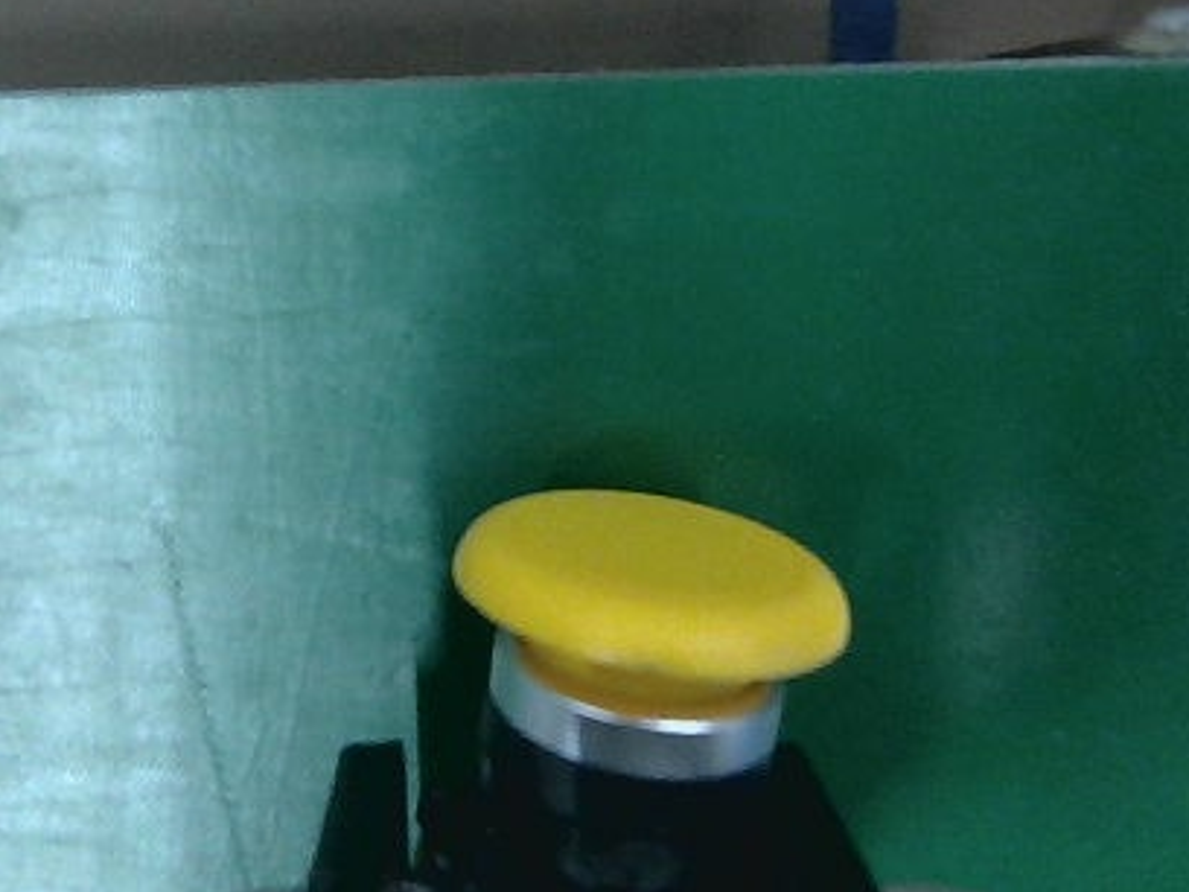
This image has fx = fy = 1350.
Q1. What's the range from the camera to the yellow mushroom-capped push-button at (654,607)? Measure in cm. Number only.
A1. 13.9

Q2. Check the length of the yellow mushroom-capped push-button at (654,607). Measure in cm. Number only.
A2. 4.1

